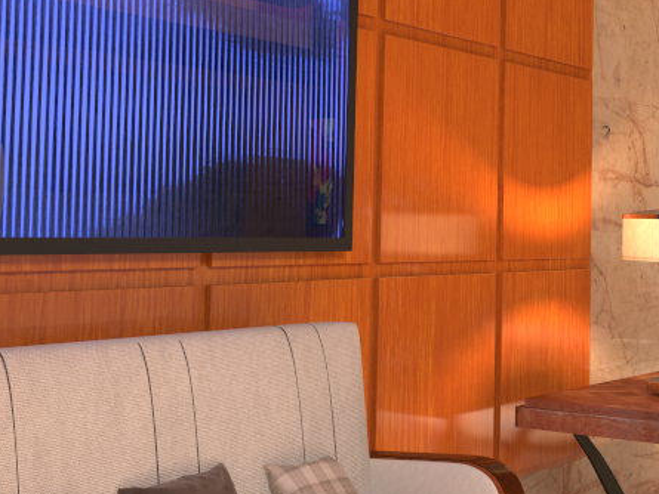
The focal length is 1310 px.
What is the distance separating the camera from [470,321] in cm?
475

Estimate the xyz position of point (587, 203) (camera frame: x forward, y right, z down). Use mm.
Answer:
(5485, 1085, -181)

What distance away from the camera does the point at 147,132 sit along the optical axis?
3.37 meters

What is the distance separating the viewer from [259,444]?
336cm

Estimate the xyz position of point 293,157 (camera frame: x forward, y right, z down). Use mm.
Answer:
(3838, -103, -262)

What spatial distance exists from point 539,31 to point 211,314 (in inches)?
83.9

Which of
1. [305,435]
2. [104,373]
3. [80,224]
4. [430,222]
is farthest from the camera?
[430,222]

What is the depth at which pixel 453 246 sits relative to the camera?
4.65 m

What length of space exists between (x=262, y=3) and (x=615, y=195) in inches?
103

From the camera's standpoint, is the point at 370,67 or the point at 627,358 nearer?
the point at 370,67

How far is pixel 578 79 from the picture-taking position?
5.40 metres

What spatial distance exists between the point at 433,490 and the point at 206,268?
0.86 m

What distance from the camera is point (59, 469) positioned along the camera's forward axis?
113 inches

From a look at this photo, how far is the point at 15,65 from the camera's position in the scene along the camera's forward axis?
9.93 ft

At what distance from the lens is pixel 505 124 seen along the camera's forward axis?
16.1ft

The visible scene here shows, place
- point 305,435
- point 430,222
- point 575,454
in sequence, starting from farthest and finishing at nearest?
1. point 575,454
2. point 430,222
3. point 305,435

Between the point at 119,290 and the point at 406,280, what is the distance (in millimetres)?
1297

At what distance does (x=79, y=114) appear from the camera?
10.4 ft

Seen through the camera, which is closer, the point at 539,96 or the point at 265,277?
the point at 265,277

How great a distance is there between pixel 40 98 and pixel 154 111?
0.37m

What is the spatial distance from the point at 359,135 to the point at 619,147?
2062 mm

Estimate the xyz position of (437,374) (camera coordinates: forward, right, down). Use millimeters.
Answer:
(4585, 375, 439)

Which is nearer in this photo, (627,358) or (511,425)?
(511,425)
